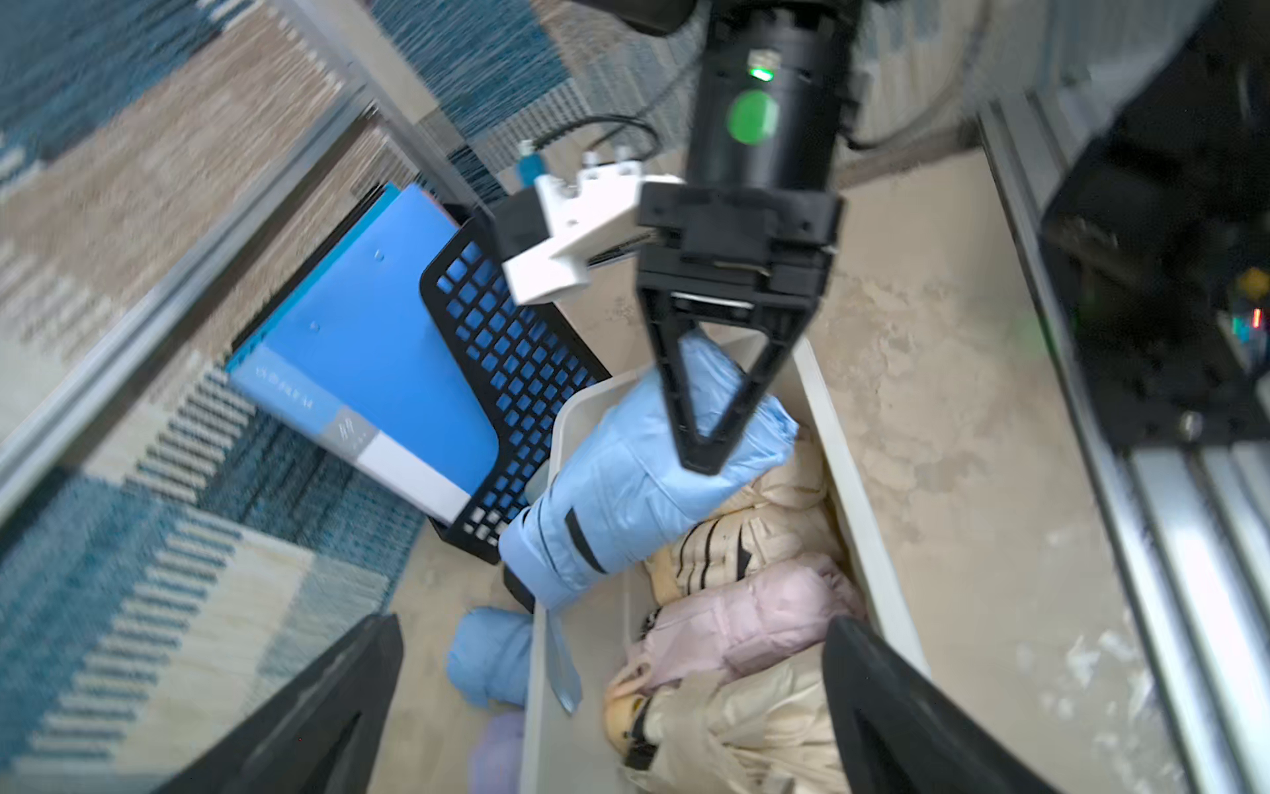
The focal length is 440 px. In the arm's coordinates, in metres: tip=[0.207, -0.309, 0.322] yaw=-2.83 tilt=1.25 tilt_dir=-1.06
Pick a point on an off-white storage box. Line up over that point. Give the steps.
Off-white storage box: at (571, 756)
Spot straight below the gripper: (816, 728)
Gap right in the picture ≈ -0.133 m
Gap up in the picture ≈ -0.006 m
Picture right, in the arm's axes = (cos(yaw), sin(yaw)) = (cos(-2.83), sin(-2.83)) = (-0.952, -0.307)
Picture up, in the arm's axes = (-sin(yaw), cos(yaw)) = (0.307, -0.952)
Move = gap right × picture right + gap up × picture up = -0.133 × (-0.952, -0.307) + (-0.006) × (0.307, -0.952) = (0.125, 0.047) m
Goal = tip + move = (0.207, -0.309) + (0.125, 0.047) = (0.332, -0.262) m
Distance to move = √(0.125² + 0.047²) = 0.134 m
Already lined up (within 0.02 m)? 0.134 ≥ 0.02, so no
